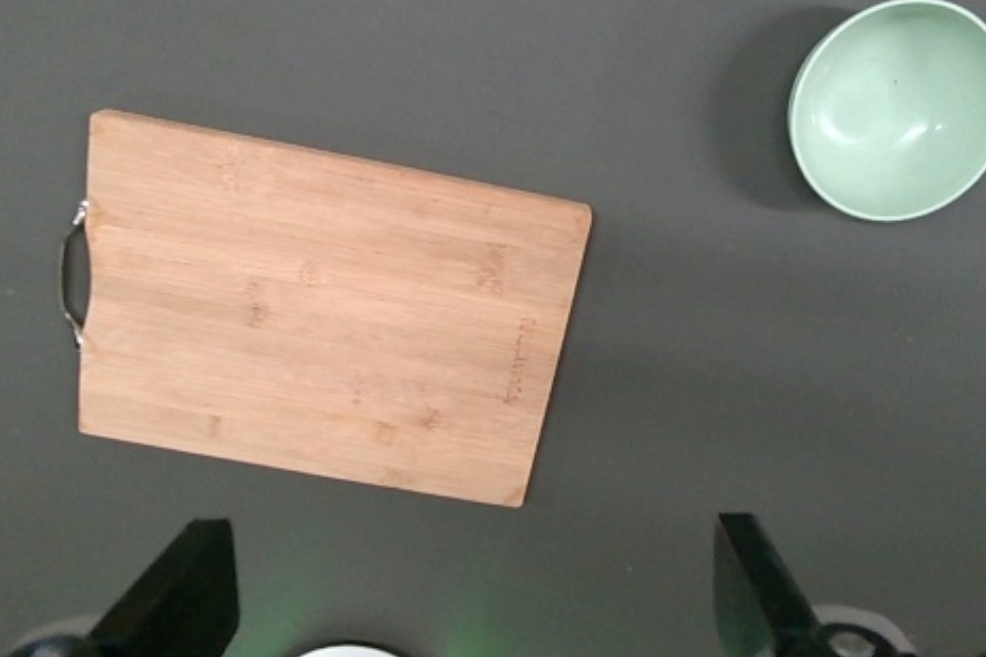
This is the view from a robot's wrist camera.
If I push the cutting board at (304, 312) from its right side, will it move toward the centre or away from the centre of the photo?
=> away from the centre
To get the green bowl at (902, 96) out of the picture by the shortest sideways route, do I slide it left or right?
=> right
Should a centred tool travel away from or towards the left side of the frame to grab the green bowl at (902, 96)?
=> away from
